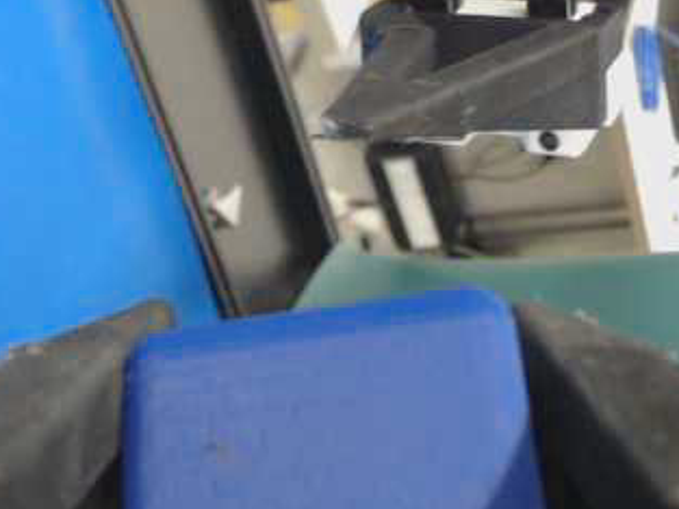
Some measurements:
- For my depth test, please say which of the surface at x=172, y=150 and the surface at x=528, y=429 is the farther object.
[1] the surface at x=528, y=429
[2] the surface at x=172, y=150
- [2]
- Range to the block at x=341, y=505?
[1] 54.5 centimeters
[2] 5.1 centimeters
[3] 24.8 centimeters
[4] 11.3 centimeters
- [4]
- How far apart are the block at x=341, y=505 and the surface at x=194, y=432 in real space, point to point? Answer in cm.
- 1.5 centimeters
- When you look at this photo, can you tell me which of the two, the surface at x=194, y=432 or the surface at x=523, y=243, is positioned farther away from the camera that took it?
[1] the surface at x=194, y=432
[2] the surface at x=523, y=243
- [2]
